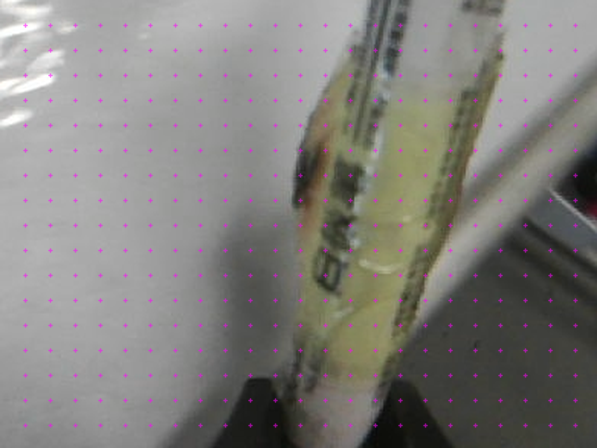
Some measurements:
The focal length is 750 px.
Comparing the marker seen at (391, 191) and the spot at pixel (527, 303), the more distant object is the spot at pixel (527, 303).
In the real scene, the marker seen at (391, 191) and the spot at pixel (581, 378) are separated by 106 cm, point to point.
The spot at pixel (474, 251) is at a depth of 18 cm.
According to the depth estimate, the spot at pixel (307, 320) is 10 cm from the camera.
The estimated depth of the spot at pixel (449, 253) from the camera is 18 cm.
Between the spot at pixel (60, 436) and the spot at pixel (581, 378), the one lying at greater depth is the spot at pixel (581, 378).
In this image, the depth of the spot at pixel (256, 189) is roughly 14 cm.
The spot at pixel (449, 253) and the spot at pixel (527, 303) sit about 96 cm from each other.
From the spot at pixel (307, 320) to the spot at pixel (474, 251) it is 10 cm.
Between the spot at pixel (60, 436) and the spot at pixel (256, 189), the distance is 6 cm.
